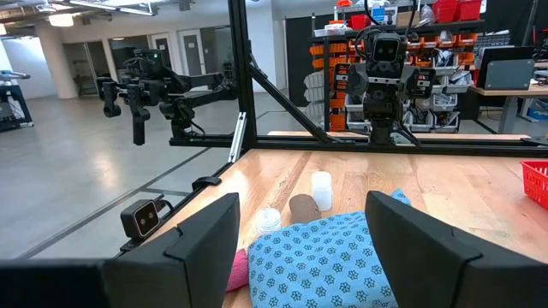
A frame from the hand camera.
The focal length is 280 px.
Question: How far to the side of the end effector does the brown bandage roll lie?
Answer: right: 3.5 cm

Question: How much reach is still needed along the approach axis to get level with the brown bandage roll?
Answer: 27.5 cm

